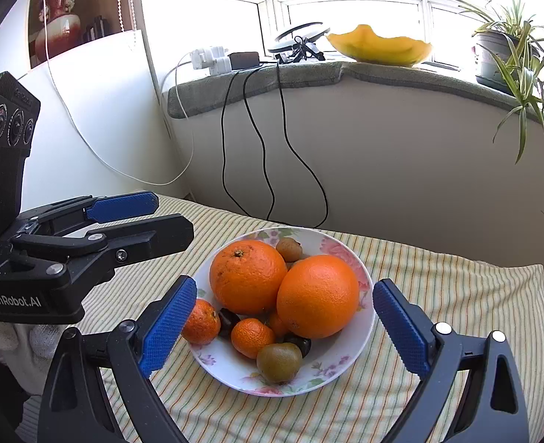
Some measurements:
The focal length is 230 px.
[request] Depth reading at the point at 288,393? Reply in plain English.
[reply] It's about 12.9 centimeters away.
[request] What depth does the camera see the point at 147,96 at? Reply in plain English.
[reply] Maybe 45.4 centimeters.
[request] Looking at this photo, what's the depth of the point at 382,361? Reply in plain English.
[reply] It's about 15.7 centimeters away.
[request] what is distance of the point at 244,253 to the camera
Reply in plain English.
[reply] Depth: 19.7 centimeters.
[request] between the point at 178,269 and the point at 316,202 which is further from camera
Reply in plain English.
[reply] The point at 316,202 is the farther one.
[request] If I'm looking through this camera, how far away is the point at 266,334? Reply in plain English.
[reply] Estimated at 16.7 centimeters.
